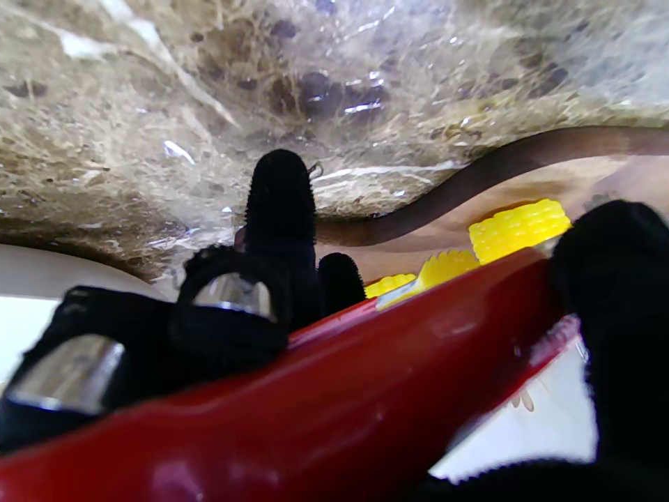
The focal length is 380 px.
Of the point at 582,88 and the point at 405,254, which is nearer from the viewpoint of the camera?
the point at 582,88

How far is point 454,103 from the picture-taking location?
0.140 metres

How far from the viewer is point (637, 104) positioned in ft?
0.554

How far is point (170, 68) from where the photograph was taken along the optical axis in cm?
9.7

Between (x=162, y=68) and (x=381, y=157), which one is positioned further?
(x=381, y=157)

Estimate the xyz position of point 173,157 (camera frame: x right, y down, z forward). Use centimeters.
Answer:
(-5.7, -3.3, 12.9)

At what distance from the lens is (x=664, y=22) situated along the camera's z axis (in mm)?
127

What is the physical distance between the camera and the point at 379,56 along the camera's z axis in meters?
0.112

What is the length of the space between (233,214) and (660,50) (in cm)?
16.9

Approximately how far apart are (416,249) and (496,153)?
0.083 metres

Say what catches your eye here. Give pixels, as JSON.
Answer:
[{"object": "red tongs handle", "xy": [302, 404]}]

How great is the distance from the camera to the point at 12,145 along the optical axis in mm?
106

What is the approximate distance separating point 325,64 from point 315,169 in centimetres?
5.4

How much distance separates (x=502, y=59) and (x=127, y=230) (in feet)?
0.539

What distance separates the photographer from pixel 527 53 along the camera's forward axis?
0.125 m

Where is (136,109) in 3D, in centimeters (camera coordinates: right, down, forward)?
(-5.9, -4.2, 10.6)

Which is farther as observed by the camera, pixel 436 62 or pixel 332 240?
pixel 332 240

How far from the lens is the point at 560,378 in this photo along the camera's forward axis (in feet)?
2.474
